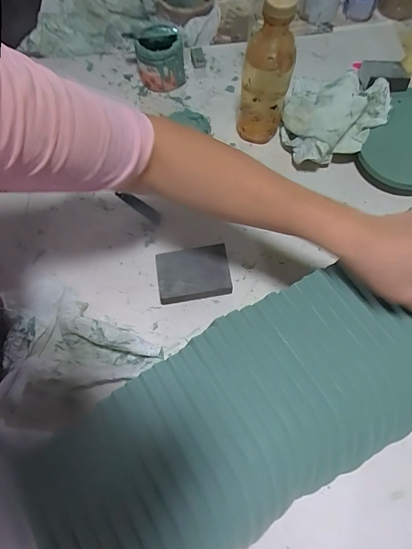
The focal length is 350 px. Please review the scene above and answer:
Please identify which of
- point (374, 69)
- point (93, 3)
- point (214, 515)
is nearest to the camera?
point (214, 515)

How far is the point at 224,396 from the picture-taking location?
0.32 m

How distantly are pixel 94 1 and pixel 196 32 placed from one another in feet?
0.81

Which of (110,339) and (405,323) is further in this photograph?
(110,339)

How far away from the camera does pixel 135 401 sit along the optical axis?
31.4 centimetres

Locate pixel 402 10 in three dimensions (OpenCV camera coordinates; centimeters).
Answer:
(40.3, -54.0, 71.1)

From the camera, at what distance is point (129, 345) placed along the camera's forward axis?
42.4 centimetres

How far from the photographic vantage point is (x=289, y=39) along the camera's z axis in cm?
44.1

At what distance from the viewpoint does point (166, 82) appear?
24.82 inches

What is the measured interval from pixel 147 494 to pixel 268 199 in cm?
27.5

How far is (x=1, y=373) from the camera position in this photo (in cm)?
42.0

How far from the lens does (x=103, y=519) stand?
0.934 ft

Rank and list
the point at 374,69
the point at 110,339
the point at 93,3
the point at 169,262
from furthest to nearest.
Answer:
the point at 93,3 → the point at 374,69 → the point at 169,262 → the point at 110,339

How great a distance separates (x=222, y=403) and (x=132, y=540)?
0.13 metres

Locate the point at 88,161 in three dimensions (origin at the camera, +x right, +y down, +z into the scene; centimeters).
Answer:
(-9.6, -9.2, 28.4)

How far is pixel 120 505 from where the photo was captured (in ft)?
0.94

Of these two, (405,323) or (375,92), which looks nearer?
(405,323)

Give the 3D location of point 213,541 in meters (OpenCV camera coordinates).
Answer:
(0.006, 0.222, 0.288)

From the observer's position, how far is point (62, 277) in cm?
50.5

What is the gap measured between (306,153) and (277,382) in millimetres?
355

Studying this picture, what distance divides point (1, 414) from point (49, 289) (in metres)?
0.17

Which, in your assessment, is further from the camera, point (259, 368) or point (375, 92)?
point (375, 92)

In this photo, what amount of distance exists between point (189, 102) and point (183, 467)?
23.22 inches
